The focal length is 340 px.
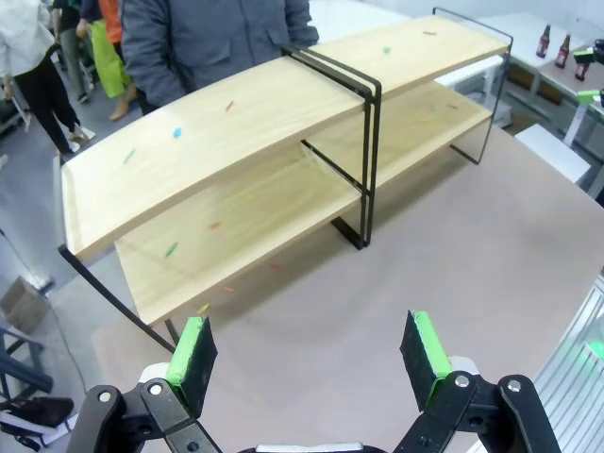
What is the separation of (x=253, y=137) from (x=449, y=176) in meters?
0.574

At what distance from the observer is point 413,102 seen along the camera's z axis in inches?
27.68

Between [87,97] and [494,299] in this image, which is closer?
[494,299]

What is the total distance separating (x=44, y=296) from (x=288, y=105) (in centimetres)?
197.2

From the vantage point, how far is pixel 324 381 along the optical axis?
1.744 ft

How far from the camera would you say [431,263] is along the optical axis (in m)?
0.643

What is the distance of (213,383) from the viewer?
543mm

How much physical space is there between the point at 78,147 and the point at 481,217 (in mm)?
2974

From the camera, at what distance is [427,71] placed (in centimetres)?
45.2

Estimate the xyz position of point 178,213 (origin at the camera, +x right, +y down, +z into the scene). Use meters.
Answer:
(-0.214, -0.031, 0.569)

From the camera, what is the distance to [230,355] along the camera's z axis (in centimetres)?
57.1

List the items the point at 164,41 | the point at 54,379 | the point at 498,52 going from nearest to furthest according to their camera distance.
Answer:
the point at 498,52, the point at 164,41, the point at 54,379

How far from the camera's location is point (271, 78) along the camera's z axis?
0.468 meters

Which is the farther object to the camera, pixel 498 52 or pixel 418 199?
pixel 418 199

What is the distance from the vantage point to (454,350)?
53.7cm

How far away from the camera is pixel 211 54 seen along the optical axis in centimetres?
76.5

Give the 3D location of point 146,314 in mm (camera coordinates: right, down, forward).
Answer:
(-228, 122, 457)

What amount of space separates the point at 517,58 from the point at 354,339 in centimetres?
168.5

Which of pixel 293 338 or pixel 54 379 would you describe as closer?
pixel 293 338

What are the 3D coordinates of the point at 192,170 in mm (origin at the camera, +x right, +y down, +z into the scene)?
(-122, -68, 363)

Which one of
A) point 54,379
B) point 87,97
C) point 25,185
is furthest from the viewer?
point 87,97

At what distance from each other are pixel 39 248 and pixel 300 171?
84.15 inches

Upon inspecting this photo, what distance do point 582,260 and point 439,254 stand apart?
37.5 centimetres
